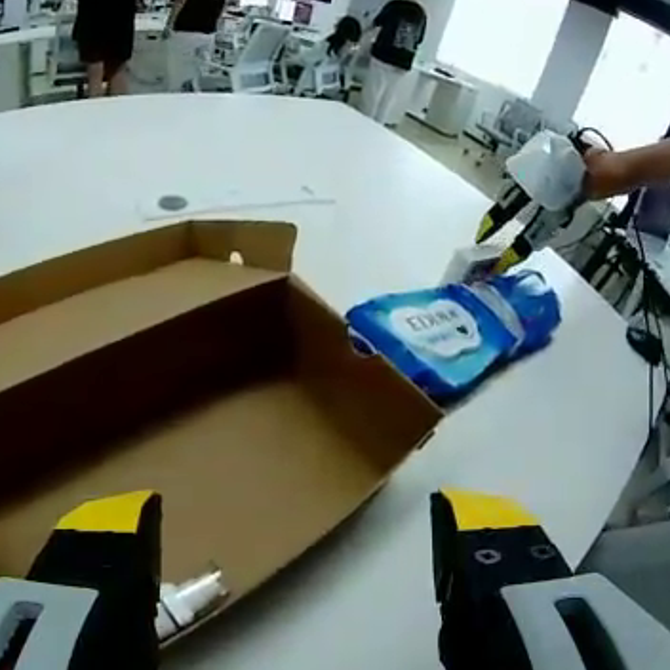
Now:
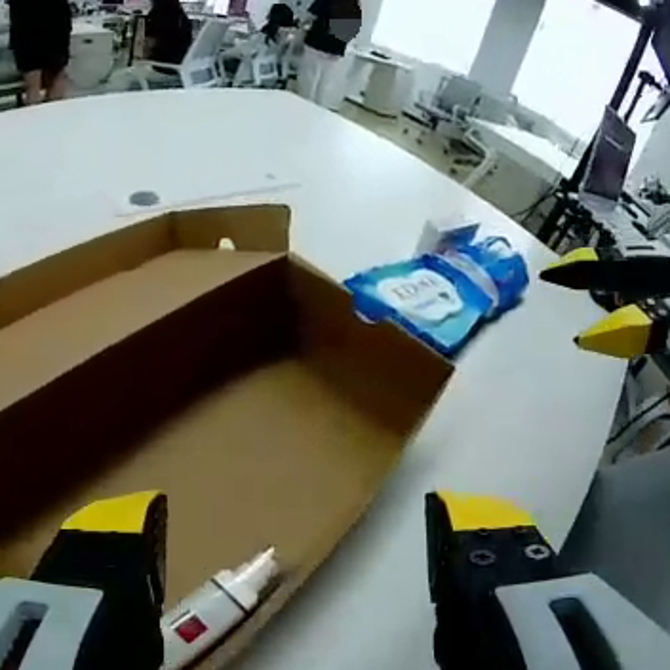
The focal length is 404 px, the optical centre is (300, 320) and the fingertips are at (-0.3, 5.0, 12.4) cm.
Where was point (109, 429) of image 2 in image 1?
[98, 426]
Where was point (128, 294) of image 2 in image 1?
[131, 298]
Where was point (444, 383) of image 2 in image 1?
[432, 427]
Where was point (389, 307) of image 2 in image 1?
[395, 339]
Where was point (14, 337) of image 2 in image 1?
[23, 327]
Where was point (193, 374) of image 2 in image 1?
[185, 383]
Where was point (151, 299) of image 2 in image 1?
[152, 306]
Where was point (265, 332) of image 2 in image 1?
[262, 350]
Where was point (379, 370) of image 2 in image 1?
[368, 405]
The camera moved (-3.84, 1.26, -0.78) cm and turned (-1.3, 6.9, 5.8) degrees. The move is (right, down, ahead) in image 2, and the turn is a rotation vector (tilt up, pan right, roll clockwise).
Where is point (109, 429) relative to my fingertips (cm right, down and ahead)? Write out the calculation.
Same point in image 1: (98, 426)
Lens distortion: too large to triangulate
Depth ≈ 24.2 cm
Right of the camera ≈ -12.8 cm
Down from the camera ≈ 7.3 cm
Offset = (right, down, depth) − fingertips = (-12.8, 7.3, 24.2) − (-0.3, 5.0, 12.4) = (-12.5, 2.3, 11.8) cm
Would the fingertips close on that exact spot? no
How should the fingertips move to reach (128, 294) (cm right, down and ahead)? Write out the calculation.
Same point in image 1: (131, 298)
Lens distortion: small
Without the rotation = (131, 298) rotated by (1.3, -6.9, -5.8) degrees = (68, 308)
Parallax in x = 68 − 128 = -60 px
Pixels from centre = 68 − 300 = -232 px
Depth = (focal length × move right − pixels from centre × move ahead) / parallax = (404 × (-3.84) − (-232) × (-0.78)) / (-60) = (-1551.36 − 180.96) / (-60) = -1732.32 / (-60) = 28.9 cm
Right of the camera ≈ -13.1 cm
Down from the camera ≈ -2.0 cm
Offset = (right, down, depth) − fingertips = (-13.1, -2.0, 28.9) − (-0.3, 5.0, 12.4) = (-12.8, -7.0, 16.5) cm
Would the fingertips close on that exact spot? no
